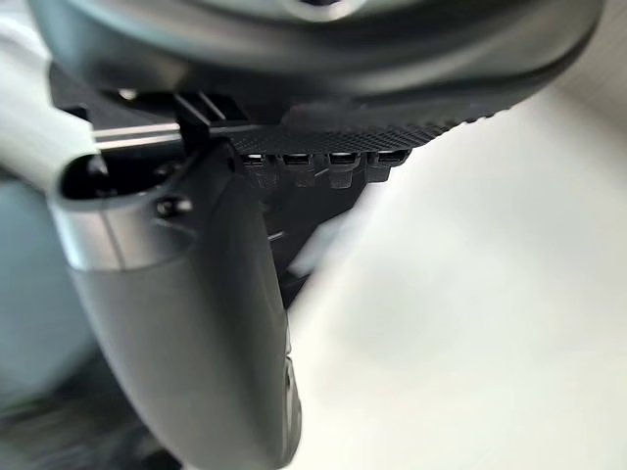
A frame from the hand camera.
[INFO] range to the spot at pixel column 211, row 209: 5.2 centimeters
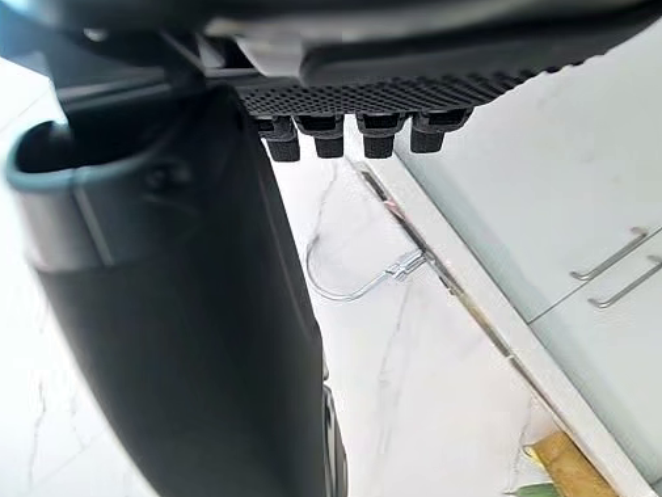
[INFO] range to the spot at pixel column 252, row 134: 6.6 centimeters
